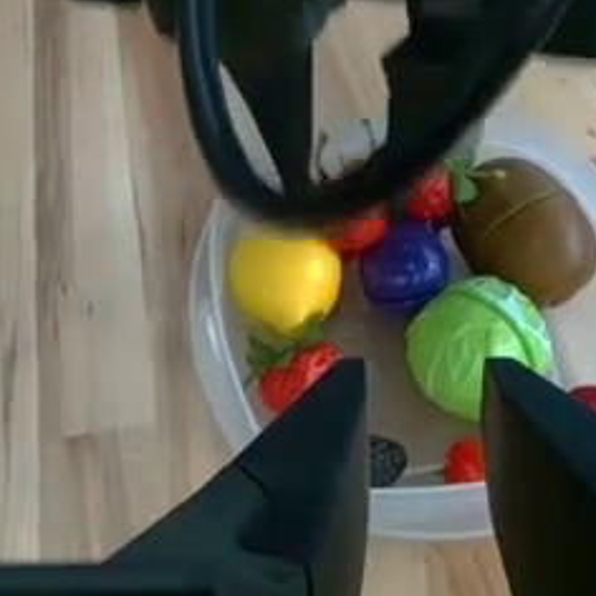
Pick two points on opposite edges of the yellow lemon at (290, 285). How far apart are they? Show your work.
Actual size ≈ 4.2 cm
Edge pixels: (230, 277), (338, 292)
Size in pixels = √((338 - 230)² + (292 - 277)²) = 109 px
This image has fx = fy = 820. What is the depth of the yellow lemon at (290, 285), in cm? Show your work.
Distance = focal length × actual size / size in pixels = 820 × 4.2 / 109 = 31.6 cm
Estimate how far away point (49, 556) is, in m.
0.277
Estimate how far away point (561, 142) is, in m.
0.423
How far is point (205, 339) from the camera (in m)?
0.333
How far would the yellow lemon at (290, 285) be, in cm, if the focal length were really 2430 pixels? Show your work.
Distance = focal length × actual size / size in pixels = 2430 × 4.2 / 109 = 93.6 cm
